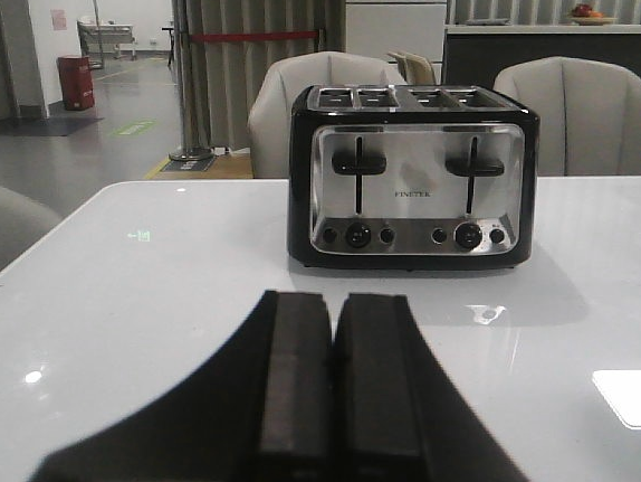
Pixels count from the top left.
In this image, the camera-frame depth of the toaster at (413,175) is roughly 21.8 inches.
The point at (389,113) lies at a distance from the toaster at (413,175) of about 2.7 inches.
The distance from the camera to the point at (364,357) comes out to 3.6 inches.
